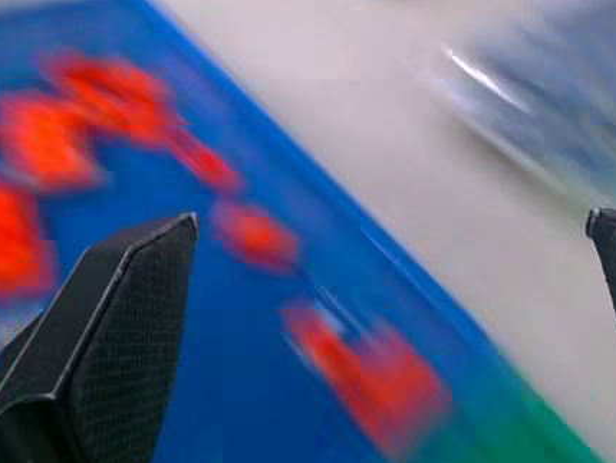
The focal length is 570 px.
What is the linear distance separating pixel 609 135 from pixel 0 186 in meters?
0.349

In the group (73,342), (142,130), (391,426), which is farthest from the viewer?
(142,130)

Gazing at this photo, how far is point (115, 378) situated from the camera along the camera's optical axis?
0.067m

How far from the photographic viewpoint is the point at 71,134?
320 mm

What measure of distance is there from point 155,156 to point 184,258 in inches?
9.45

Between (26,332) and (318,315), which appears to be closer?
(26,332)

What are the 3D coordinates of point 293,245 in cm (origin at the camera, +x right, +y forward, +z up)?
(-0.7, 29.1, -0.7)

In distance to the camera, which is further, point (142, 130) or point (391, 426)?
point (142, 130)

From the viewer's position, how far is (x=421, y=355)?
247 mm

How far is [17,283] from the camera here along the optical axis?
10.19 inches

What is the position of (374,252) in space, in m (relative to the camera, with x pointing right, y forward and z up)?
(0.033, 0.284, -0.010)

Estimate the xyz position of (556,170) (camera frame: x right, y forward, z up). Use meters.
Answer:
(0.152, 0.345, 0.038)

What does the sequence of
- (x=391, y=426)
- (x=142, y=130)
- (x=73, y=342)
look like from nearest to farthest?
(x=73, y=342) < (x=391, y=426) < (x=142, y=130)

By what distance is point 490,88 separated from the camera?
1.180 feet

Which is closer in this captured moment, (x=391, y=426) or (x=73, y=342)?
(x=73, y=342)

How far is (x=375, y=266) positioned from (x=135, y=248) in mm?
210

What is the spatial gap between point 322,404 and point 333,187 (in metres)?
0.121

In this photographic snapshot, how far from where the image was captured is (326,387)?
248 mm

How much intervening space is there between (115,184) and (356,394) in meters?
0.167

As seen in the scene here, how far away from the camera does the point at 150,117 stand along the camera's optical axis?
337 mm

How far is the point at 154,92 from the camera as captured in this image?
13.75 inches

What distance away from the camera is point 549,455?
0.708 feet

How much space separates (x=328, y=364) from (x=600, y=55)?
0.933ft
